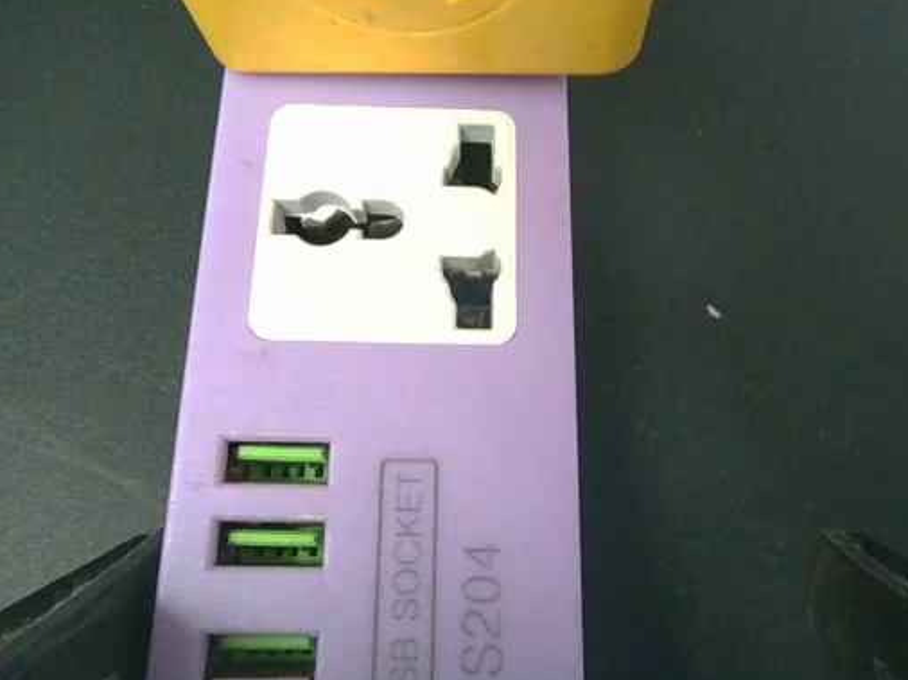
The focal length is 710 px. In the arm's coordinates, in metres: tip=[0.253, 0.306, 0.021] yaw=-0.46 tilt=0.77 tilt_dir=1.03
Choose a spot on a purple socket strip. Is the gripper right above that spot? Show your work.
Purple socket strip: at (440, 605)
Spot straight below the gripper: (499, 573)
Offset right in the picture ≈ -0.008 m
Offset up in the picture ≈ -0.003 m
Picture right, in the arm's axes = (cos(yaw), sin(yaw)) = (cos(-0.46), sin(-0.46)) = (0.896, -0.444)
Picture up, in the arm's axes = (-sin(yaw), cos(yaw)) = (0.444, 0.896)
Move = offset right × picture right + offset up × picture up = -0.008 × (0.896, -0.444) + (-0.003) × (0.444, 0.896) = (-0.009, 0.001) m
Target = tip + move = (0.253, 0.306) + (-0.009, 0.001) = (0.244, 0.307) m
Length of the move = √((-0.009)² + 0.001²) = 0.009 m
Lined up (within 0.02 m)? 0.009 < 0.02, so yes
